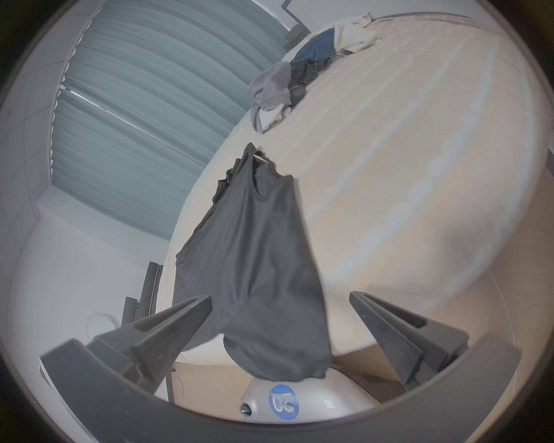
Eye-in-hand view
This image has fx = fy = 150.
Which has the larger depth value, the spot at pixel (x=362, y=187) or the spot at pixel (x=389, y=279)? spot at pixel (x=362, y=187)
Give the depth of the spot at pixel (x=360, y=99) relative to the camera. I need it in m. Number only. 0.187
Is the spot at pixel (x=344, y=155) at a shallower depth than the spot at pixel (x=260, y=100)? Yes.
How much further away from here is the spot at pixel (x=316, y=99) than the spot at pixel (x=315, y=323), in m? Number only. 0.172
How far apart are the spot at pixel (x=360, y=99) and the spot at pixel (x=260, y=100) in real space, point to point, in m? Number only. 0.275
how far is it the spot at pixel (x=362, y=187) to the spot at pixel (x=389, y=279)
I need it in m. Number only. 0.091
